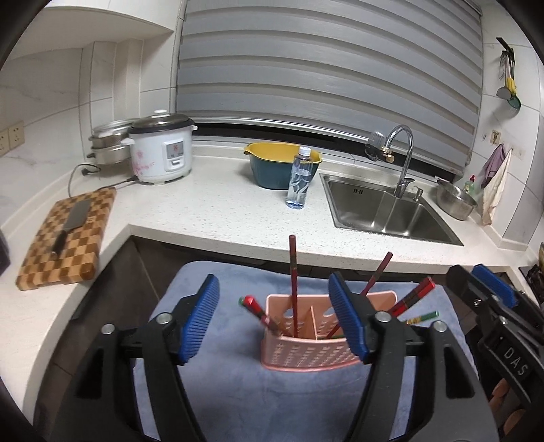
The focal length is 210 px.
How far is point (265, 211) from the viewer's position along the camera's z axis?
590mm

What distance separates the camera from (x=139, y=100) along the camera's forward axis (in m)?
0.80

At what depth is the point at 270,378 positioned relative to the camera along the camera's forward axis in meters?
0.27

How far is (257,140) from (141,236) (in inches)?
28.28

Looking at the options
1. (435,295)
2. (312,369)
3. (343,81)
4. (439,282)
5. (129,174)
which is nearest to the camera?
(312,369)

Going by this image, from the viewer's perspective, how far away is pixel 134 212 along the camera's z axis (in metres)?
0.52

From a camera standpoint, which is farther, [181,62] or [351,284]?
[181,62]

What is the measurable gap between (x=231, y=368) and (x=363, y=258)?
14.79 inches

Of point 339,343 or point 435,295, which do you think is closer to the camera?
point 339,343

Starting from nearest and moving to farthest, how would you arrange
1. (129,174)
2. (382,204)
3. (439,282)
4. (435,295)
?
(435,295) < (439,282) < (129,174) < (382,204)

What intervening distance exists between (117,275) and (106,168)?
21.87 inches

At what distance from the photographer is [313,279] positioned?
460 millimetres

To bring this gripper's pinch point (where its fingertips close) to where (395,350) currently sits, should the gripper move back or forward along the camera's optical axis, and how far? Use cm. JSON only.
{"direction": "back", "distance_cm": 7.7}

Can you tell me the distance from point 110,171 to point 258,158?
26.07 inches

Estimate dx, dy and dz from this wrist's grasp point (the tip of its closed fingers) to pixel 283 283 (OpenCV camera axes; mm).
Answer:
(24, 105, 321)

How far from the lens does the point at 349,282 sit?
45.7 cm

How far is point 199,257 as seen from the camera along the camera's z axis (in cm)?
51.0

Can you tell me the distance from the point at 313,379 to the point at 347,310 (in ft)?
0.95

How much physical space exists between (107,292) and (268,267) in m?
0.44

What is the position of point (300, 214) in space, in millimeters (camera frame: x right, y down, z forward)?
(81, -18, 601)

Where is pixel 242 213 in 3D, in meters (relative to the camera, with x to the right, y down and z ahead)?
(-0.082, -0.020, 0.574)

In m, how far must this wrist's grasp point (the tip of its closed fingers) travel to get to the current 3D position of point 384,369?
0.09

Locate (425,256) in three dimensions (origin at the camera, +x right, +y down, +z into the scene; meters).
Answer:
(0.446, 0.104, 0.487)

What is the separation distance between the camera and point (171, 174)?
664mm

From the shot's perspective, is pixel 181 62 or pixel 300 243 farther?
pixel 181 62

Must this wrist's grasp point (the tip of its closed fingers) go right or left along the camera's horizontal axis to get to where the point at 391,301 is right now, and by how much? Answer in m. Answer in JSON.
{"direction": "right", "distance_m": 0.177}

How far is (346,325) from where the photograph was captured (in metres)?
0.08
